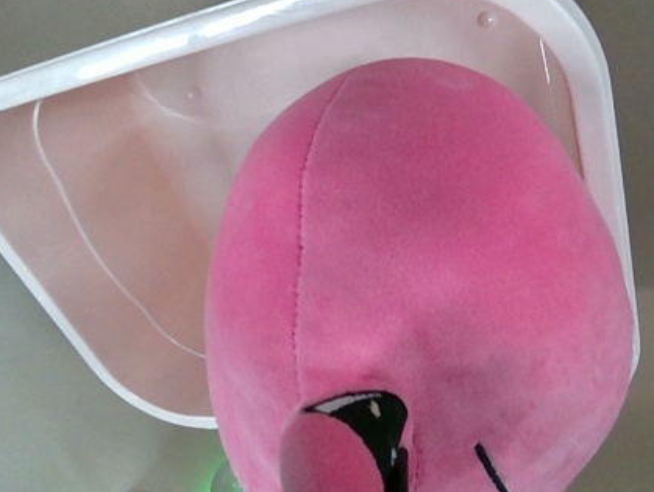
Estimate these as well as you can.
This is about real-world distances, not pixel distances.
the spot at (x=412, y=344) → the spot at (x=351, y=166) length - 0.051m
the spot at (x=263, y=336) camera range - 0.163m
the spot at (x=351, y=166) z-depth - 0.167m
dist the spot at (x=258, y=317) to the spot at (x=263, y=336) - 0.006m
